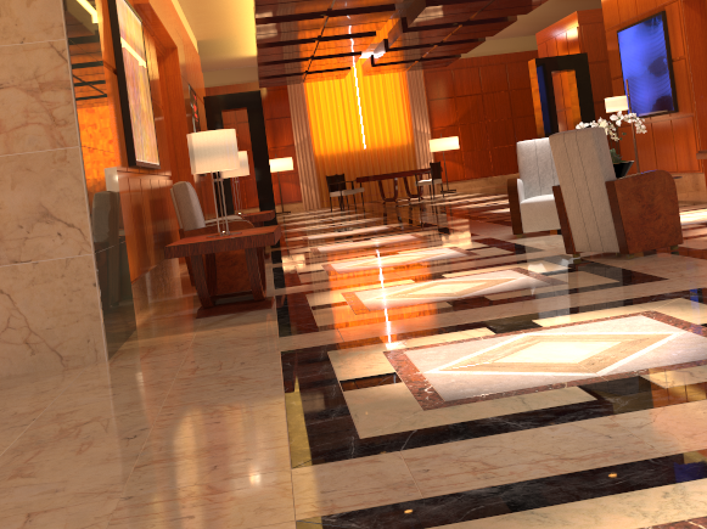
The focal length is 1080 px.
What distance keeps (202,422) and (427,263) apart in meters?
5.38

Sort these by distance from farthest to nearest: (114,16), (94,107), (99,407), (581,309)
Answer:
(114,16)
(94,107)
(581,309)
(99,407)

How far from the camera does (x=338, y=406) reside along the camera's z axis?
13.4 feet

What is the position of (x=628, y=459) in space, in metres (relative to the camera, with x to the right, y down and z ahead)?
(0.74, 0.52, 2.91)

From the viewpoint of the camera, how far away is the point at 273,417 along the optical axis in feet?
13.3

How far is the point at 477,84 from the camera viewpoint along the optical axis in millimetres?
30550

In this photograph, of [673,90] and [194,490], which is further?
[673,90]

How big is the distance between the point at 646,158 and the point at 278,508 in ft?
47.6

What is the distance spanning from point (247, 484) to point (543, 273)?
15.0ft

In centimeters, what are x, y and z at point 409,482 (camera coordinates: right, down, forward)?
(15, 59, 300)

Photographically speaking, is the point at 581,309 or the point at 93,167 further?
the point at 93,167

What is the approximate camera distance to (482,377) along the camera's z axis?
13.9 ft

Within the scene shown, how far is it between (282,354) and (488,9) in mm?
13139

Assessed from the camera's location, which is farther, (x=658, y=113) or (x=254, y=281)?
(x=658, y=113)

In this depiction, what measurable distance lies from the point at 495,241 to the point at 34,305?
565 cm

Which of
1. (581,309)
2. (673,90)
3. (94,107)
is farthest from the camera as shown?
(673,90)

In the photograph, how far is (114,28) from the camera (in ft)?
27.5

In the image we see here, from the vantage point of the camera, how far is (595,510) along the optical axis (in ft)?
8.39

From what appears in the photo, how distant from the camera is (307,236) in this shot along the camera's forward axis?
16355 millimetres

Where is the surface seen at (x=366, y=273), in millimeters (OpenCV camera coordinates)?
(117, 69, 9218)

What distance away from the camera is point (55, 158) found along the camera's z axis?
19.7 feet

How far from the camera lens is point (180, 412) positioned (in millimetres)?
4398

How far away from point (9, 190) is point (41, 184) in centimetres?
18
